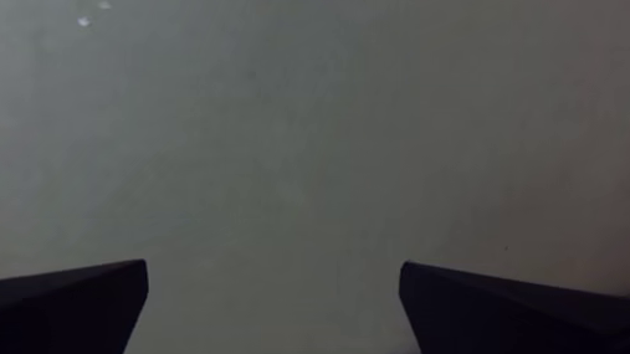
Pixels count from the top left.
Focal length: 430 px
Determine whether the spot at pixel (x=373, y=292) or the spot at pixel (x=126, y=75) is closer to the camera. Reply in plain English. The spot at pixel (x=126, y=75) is nearer the lens.
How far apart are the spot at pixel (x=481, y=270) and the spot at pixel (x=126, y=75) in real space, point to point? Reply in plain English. Estimated: 49.6 cm.
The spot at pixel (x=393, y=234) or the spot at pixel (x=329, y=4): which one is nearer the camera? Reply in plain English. The spot at pixel (x=329, y=4) is closer to the camera.
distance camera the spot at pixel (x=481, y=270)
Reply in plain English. 53.4 cm.
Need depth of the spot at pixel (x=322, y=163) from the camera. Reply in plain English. About 47.0 cm.
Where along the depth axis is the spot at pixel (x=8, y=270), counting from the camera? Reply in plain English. Roughly 45.0 cm from the viewpoint.
